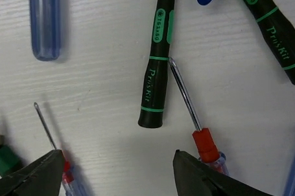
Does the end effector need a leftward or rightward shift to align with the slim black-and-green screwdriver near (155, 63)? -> right
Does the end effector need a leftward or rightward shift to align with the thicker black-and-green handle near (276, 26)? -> right
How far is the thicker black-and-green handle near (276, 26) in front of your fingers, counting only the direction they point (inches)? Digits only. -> 2.3
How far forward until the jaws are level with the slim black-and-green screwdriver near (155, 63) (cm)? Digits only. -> 5.5
